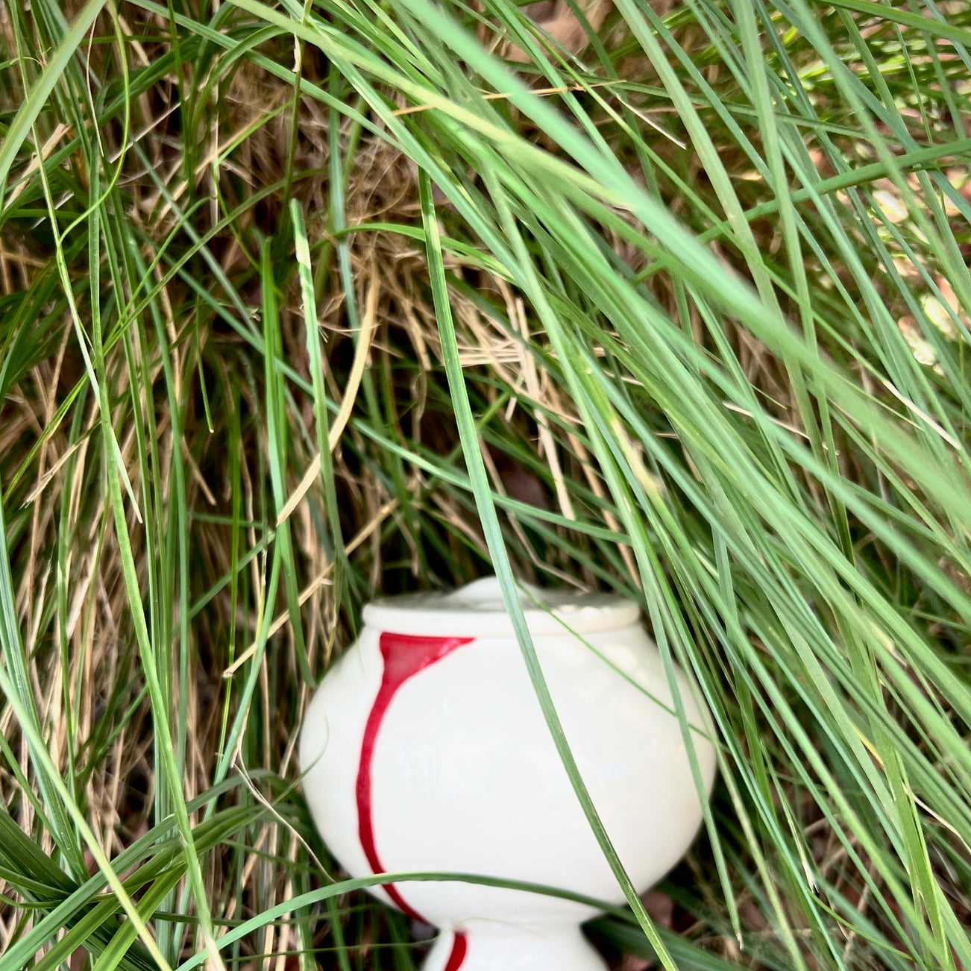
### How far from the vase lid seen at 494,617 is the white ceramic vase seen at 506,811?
roughly 50 millimeters

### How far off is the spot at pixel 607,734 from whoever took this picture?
roughly 387 millimeters

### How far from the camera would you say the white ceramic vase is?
roughly 383 millimeters

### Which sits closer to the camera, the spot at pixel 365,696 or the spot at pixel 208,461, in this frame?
the spot at pixel 365,696

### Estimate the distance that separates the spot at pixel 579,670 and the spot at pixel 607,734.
roughly 18 millimeters

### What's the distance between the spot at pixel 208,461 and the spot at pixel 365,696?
roughly 111 millimeters

